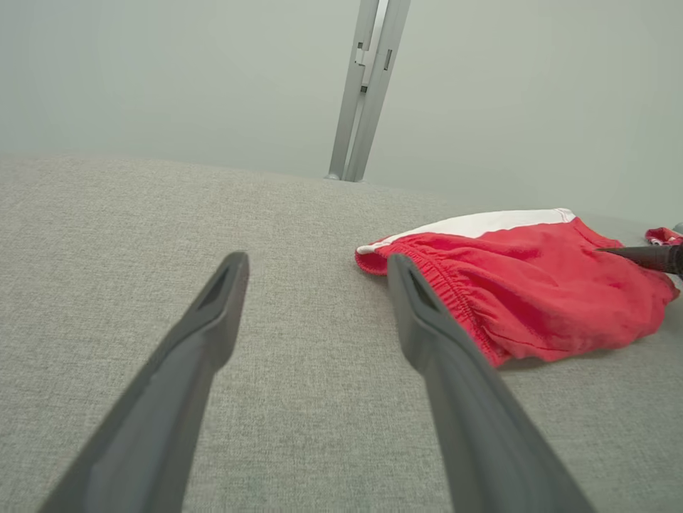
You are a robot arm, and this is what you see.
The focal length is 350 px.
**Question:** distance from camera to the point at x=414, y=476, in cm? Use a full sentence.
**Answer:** The distance from the camera to the point at x=414, y=476 is 18.4 centimetres.

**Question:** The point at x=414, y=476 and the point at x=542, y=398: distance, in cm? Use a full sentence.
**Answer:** The Euclidean distance from the point at x=414, y=476 to the point at x=542, y=398 measures 10.9 centimetres.

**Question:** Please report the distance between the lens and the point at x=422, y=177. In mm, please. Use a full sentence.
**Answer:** Along the camera's viewing axis, the point at x=422, y=177 is 804 millimetres out.

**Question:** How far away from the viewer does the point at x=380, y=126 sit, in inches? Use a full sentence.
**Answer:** Seen from the camera, the point at x=380, y=126 lies at a depth of 28.3 inches.

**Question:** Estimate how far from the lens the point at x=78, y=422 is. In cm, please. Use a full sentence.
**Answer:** Relative to the camera, the point at x=78, y=422 sits at a depth of 16.2 centimetres.

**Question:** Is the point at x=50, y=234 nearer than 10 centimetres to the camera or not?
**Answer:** no

